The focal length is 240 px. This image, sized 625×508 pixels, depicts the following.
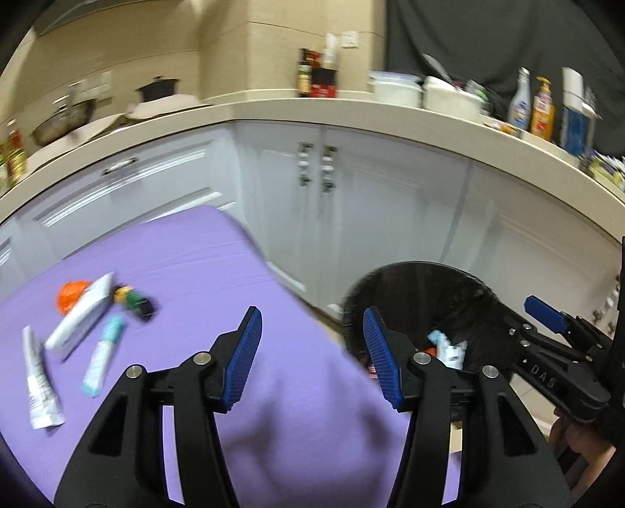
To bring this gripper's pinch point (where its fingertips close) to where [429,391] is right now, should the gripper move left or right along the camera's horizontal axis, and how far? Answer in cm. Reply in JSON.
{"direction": "right", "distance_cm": 3.5}

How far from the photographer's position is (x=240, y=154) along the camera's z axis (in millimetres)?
789

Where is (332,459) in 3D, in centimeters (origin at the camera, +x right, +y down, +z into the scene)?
(1.1, 13.2, 11.1)

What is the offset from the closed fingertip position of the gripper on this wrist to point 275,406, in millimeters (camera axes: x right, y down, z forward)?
(-27, 73, 12)

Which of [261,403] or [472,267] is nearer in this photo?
[261,403]

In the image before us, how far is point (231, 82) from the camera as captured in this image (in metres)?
0.798

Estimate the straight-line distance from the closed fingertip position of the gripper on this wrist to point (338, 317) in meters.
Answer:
0.719

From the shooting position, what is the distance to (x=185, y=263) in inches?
10.40

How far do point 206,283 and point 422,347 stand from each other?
0.393 metres

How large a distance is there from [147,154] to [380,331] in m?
0.766

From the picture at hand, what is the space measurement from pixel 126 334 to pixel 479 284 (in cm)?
49.0

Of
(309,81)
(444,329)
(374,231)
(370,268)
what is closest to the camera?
(444,329)

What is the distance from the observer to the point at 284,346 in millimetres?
185

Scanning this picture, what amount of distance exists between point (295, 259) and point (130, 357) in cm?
69.7

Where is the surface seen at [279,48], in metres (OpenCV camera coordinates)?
(-0.149, -0.853, 0.731)

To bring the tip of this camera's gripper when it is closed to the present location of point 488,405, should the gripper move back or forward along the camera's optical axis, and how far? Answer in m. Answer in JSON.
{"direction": "back", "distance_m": 0.083}

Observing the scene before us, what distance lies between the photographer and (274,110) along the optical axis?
21.95 inches

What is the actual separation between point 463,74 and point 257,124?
0.805m

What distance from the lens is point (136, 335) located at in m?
0.175

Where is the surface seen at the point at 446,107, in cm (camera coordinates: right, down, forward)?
(34.0, -37.5, 47.2)

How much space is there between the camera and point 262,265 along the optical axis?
0.891 ft

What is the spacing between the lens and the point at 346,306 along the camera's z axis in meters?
0.318

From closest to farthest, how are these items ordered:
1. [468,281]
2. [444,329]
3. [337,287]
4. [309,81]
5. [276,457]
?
[276,457] < [468,281] < [444,329] < [337,287] < [309,81]

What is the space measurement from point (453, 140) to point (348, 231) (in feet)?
1.165

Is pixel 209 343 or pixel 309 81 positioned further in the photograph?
pixel 309 81

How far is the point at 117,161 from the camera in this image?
1.572ft
